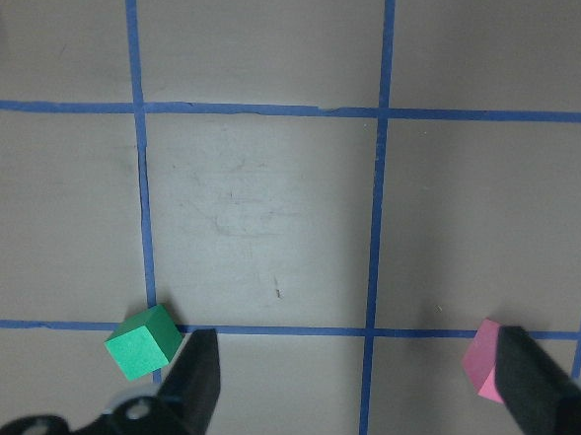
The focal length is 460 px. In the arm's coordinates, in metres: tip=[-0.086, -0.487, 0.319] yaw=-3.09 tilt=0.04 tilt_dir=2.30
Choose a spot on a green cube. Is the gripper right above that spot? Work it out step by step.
Green cube: pixel (143, 344)
Going straight down, the gripper lands at: (334, 188)
Error right in the picture ≈ -0.193 m
Error up in the picture ≈ -0.146 m
Picture right, in the arm's axes = (cos(yaw), sin(yaw)) = (cos(-3.09), sin(-3.09)) = (-0.999, -0.052)
Picture up, in the arm's axes = (-sin(yaw), cos(yaw)) = (0.052, -0.999)
Move = error right × picture right + error up × picture up = -0.193 × (-0.999, -0.052) + (-0.146) × (0.052, -0.999) = (0.185, 0.156) m
New position = tip + move = (-0.086, -0.487) + (0.185, 0.156) = (0.099, -0.331) m
Distance to move = √(0.185² + 0.156²) = 0.242 m
Lined up (within 0.02 m)? 0.242 ≥ 0.02, so no
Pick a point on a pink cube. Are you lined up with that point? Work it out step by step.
Pink cube: pixel (478, 361)
Going straight down, the gripper lands at: (334, 188)
Error right in the picture ≈ 0.152 m
Error up in the picture ≈ -0.185 m
Picture right, in the arm's axes = (cos(yaw), sin(yaw)) = (cos(-3.09), sin(-3.09)) = (-0.999, -0.052)
Picture up, in the arm's axes = (-sin(yaw), cos(yaw)) = (0.052, -0.999)
Move = error right × picture right + error up × picture up = 0.152 × (-0.999, -0.052) + (-0.185) × (0.052, -0.999) = (-0.161, 0.177) m
New position = tip + move = (-0.086, -0.487) + (-0.161, 0.177) = (-0.247, -0.310) m
Distance to move = √((-0.161)² + 0.177²) = 0.239 m
Lined up (within 0.02 m)? 0.239 ≥ 0.02, so no
